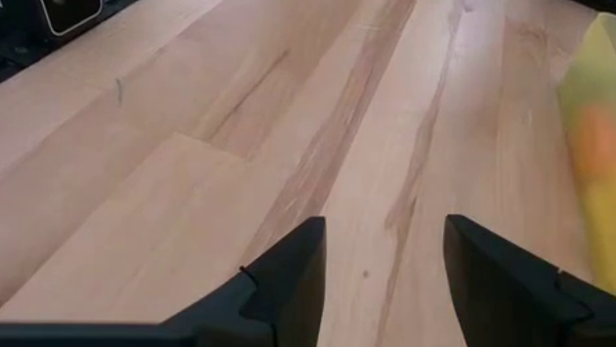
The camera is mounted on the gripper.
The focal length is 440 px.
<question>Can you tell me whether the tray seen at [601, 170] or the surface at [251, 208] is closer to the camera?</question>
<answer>surface at [251, 208]</answer>
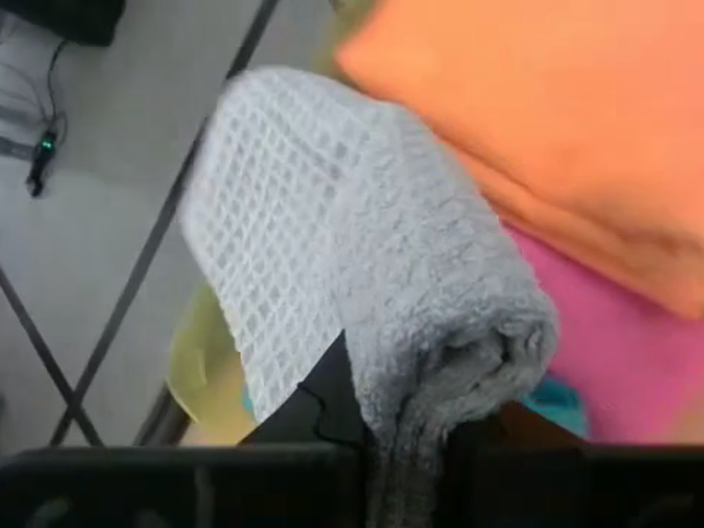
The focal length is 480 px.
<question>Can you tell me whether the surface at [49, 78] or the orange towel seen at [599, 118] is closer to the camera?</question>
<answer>orange towel seen at [599, 118]</answer>
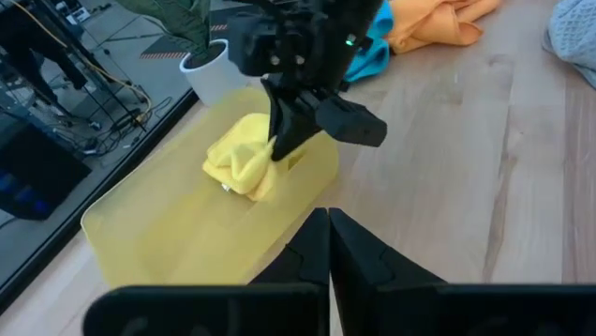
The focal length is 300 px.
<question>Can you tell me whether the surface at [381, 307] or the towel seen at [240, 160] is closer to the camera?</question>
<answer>surface at [381, 307]</answer>
